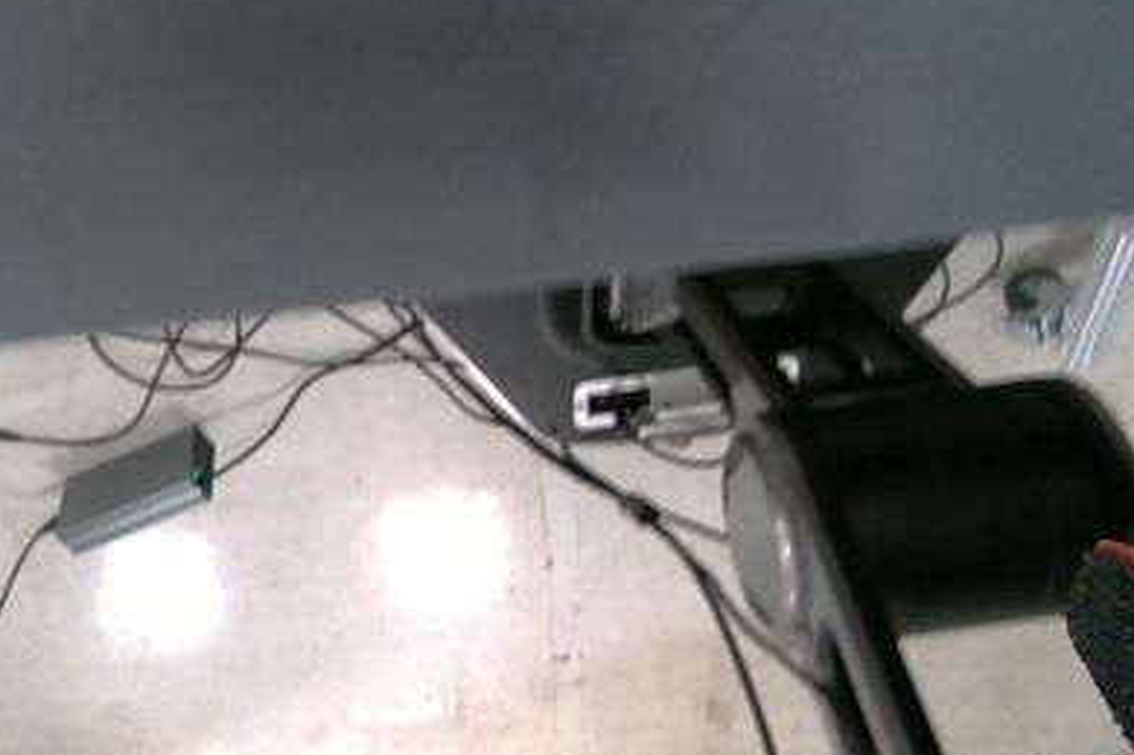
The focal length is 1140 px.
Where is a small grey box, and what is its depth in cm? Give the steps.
Location: (141, 494)
Edge pixels: (50, 526), (213, 456)
Size in pixels = sqrt((213 - 50)^2 + (526 - 456)^2) = 177 px
Physical size ≈ 21.9 cm
Distance = focal length * physical size / size in pixels = 1140 * 21.9 / 177 = 141.1 cm
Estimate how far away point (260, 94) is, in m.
0.22
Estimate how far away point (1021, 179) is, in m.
0.25
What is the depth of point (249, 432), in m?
1.40
